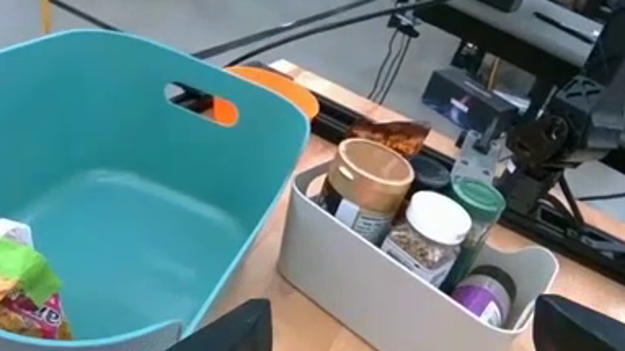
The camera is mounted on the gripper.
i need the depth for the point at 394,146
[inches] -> 17 inches
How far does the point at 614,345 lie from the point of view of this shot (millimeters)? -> 75 millimeters
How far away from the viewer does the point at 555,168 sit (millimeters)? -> 568 millimeters
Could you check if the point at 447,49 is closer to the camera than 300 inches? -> yes
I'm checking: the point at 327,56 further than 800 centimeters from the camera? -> no
